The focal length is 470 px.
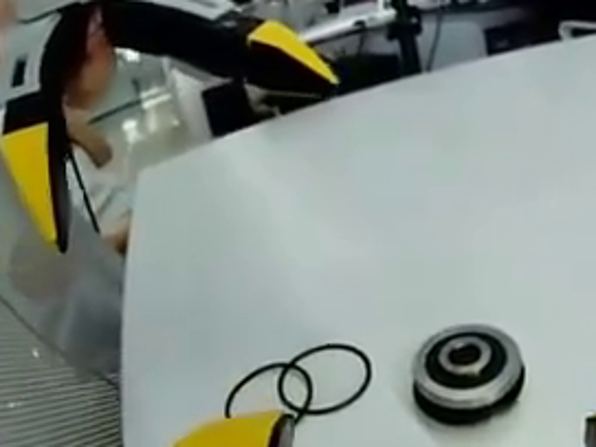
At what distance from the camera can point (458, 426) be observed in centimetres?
15.8

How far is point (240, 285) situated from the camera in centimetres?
29.9

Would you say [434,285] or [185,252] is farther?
[185,252]

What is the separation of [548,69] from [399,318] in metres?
0.577

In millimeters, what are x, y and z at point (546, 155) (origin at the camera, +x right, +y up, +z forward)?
(205, 56, 345)

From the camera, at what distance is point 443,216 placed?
302mm

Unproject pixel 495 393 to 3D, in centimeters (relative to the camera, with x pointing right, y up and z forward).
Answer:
(6.6, -6.2, 14.6)

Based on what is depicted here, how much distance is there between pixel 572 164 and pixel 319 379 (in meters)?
0.262

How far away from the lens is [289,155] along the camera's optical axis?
51.6 cm

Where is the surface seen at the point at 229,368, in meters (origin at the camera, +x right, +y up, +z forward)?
(-0.038, -0.073, 0.230)

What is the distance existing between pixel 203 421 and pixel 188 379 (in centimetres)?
3.3

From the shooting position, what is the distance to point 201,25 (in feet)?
0.676

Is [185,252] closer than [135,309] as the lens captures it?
No

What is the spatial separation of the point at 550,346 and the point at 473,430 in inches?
2.16

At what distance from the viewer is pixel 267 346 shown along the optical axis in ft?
0.777

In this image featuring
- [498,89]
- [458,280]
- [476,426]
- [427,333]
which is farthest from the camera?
[498,89]

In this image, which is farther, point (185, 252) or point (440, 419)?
point (185, 252)

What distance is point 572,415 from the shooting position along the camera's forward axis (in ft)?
0.465

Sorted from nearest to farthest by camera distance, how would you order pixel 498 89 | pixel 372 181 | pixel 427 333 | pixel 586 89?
pixel 427 333 < pixel 372 181 < pixel 586 89 < pixel 498 89

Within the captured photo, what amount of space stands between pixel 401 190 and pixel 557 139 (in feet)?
0.521

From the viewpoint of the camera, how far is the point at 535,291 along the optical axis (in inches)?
8.24

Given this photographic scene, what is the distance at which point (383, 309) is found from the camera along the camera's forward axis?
0.776ft

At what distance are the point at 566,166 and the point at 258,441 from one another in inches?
12.72
